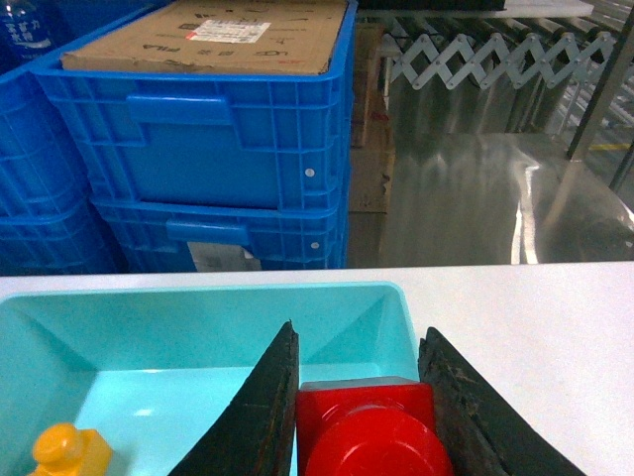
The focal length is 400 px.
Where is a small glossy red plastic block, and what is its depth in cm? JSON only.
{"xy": [367, 426], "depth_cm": 7.1}
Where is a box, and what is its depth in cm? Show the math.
Location: (208, 37)
Endpoints: (104, 37), (336, 37)
Span in the image = 336 - 104 = 232 px
True span ≈ 28.6 cm
Distance = focal length × true span / span in the image = 400 × 28.6 / 232 = 49.3 cm
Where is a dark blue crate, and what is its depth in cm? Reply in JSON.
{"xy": [248, 141], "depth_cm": 42.6}
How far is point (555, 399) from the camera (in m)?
0.357
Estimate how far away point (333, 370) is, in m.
0.364
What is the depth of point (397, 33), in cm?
123.9
